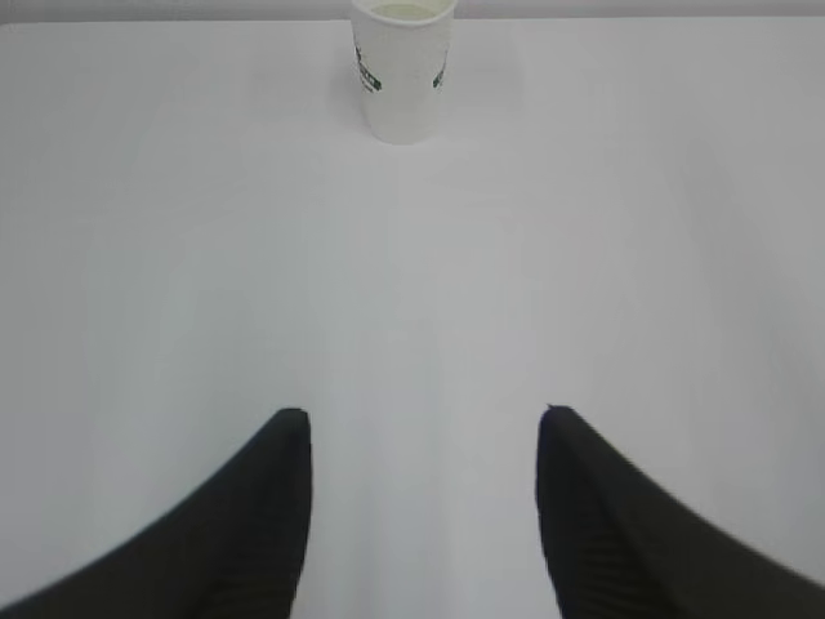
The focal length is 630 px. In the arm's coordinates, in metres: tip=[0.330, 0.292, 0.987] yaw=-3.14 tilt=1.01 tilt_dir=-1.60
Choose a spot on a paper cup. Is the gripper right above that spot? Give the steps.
Paper cup: at (404, 66)
Going straight down, the gripper lands: below the picture
Error right in the picture ~ -0.004 m
Error up in the picture ~ 0.346 m
Picture right, in the arm's axes = (cos(yaw), sin(yaw)) = (cos(-3.14), sin(-3.14)) = (-1.000, -0.002)
Picture up, in the arm's axes = (-sin(yaw), cos(yaw)) = (0.002, -1.000)
Move = error right * picture right + error up * picture up = -0.004 * (-1.000, -0.002) + 0.346 * (0.002, -1.000) = (0.005, -0.346) m
New position = tip + move = (0.330, 0.292) + (0.005, -0.346) = (0.335, -0.054) m
Length of the move = sqrt(0.005**2 + (-0.346)**2) = 0.346 m
Lined up (within 0.02 m)? 0.346 >= 0.02, so no
